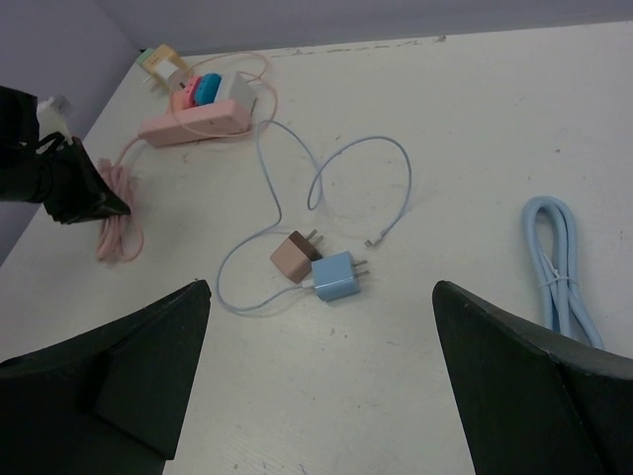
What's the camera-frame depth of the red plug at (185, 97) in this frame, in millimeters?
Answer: 599 millimeters
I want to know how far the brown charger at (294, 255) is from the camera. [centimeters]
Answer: 42.9 centimeters
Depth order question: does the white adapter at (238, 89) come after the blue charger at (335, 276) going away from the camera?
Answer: yep
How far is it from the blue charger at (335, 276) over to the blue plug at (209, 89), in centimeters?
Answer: 37.5 centimeters
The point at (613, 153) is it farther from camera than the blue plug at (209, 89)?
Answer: nope
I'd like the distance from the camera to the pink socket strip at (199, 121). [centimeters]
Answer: 57.4 centimeters
